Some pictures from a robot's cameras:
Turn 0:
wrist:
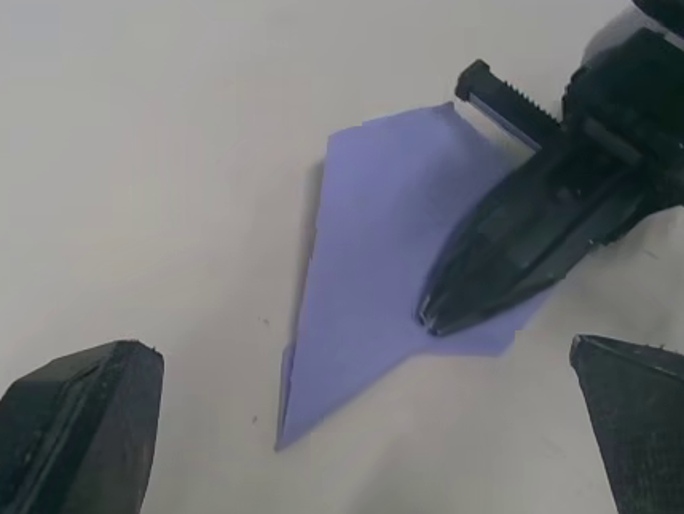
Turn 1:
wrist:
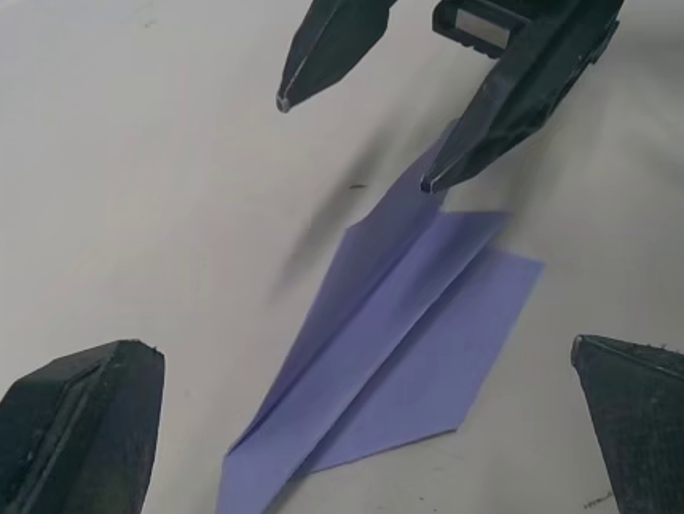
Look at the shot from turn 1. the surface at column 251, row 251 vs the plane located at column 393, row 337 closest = the plane located at column 393, row 337
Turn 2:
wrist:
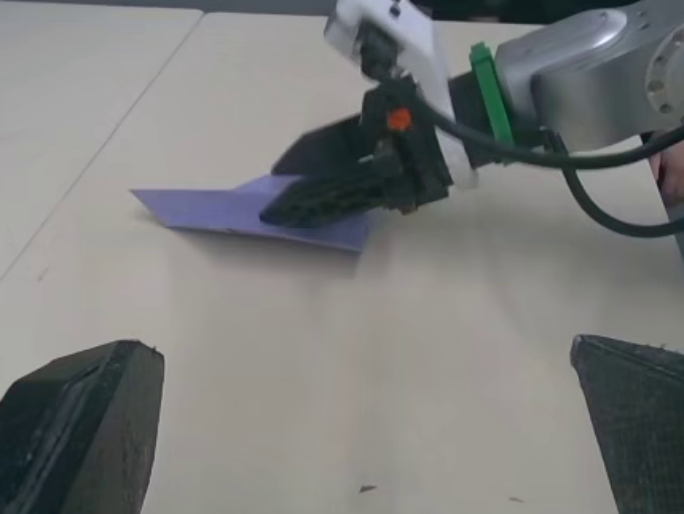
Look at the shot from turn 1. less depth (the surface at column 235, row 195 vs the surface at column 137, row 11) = the surface at column 235, row 195
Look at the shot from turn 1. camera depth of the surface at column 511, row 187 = 25 centimeters
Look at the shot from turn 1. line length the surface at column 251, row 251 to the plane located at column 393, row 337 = 7 centimeters
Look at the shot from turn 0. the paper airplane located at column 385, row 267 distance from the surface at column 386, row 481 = 7 centimeters
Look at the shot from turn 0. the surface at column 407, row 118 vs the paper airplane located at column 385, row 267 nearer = the paper airplane located at column 385, row 267
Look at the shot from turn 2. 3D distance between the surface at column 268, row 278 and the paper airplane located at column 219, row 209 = 5 centimeters
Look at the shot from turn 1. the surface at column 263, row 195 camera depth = 26 centimeters
